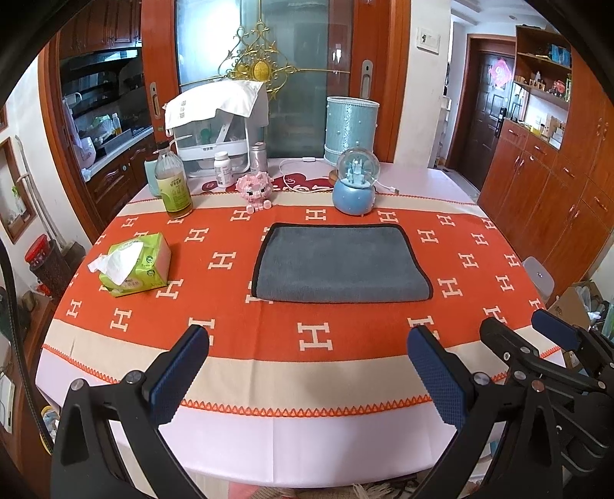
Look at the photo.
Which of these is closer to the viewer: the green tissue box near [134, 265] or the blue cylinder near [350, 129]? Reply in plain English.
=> Checking the green tissue box near [134, 265] against the blue cylinder near [350, 129], the one with less depth is the green tissue box.
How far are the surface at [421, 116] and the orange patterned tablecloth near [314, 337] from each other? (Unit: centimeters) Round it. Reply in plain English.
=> The distance separating the surface at [421, 116] and the orange patterned tablecloth near [314, 337] is roughly 84 cm.
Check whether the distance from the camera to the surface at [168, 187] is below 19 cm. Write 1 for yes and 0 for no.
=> 0
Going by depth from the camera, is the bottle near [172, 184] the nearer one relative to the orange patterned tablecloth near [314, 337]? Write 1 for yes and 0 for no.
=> 0
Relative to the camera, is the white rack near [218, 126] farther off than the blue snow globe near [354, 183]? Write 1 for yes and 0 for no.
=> 1
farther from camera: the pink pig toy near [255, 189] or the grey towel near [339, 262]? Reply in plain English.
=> Comparing how far the pink pig toy near [255, 189] and the grey towel near [339, 262] are from the camera, the farther is the pink pig toy.
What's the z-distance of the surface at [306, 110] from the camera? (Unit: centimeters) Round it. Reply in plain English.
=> In camera coordinates, the surface at [306, 110] has a depth of 72 cm.
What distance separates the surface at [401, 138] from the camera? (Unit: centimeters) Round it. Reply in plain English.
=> The camera sees the surface at [401, 138] at a depth of 74 cm.
